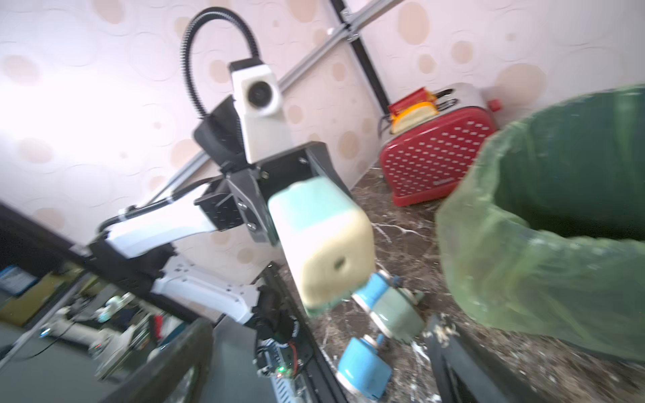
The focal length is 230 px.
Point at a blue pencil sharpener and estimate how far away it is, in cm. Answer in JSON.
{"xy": [363, 374], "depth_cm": 36.2}
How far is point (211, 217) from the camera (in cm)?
32.5
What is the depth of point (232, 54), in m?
0.658
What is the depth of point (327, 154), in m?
0.216
